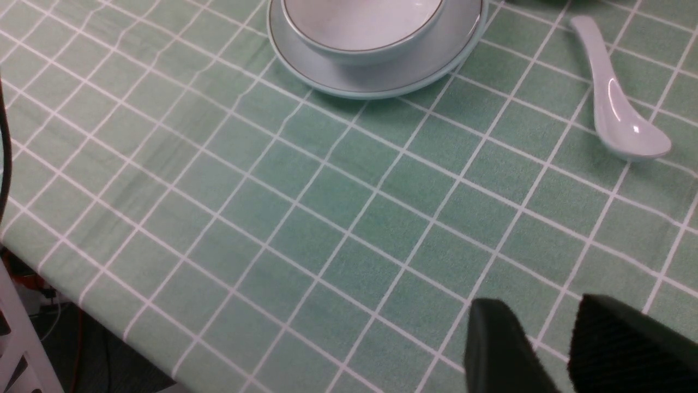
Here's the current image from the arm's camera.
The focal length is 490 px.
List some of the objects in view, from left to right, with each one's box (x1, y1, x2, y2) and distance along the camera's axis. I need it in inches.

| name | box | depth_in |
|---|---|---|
| white plate | [267, 0, 488, 99] | 15.8 |
| white bowl | [281, 0, 446, 65] | 16.4 |
| white ceramic spoon | [571, 16, 671, 161] | 13.6 |

